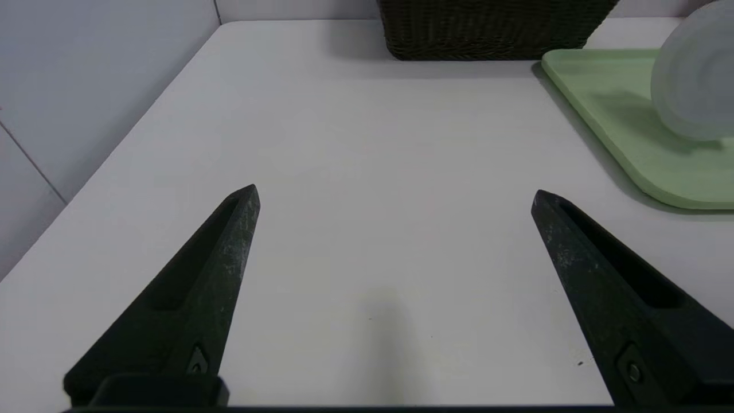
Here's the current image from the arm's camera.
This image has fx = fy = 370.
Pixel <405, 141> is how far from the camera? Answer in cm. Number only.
32.4
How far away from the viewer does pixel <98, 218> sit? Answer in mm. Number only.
262
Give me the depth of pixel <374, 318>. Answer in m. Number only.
0.201
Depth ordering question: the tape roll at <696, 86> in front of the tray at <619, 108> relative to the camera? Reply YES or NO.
YES.
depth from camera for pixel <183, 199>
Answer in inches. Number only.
10.8
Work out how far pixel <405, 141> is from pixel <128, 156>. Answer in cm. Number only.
23.9
